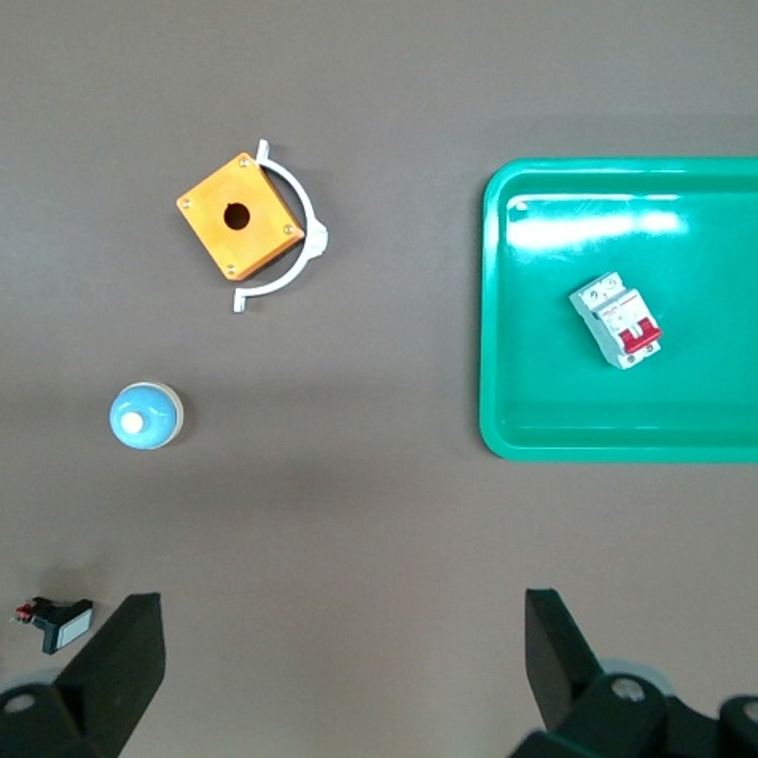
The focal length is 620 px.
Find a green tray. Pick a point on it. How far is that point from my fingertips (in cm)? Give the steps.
Where the fingertips would meet: pixel (343, 602), depth ≈ 16.4 cm
Green tray: pixel (747, 252), depth ≈ 54.5 cm
Forward = object depth - fingertip depth = 54.5 - 16.4 = 38.1 cm
Right of the fingertips ≈ 33.5 cm
Down from the fingertips ≈ -17.2 cm
Distance = √(forward² + right² + down²) = √(38.1² + 33.5² + (-17.2)²) = 53.6 cm
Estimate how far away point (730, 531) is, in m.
0.58
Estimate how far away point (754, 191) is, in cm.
53.7
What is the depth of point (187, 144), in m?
0.55
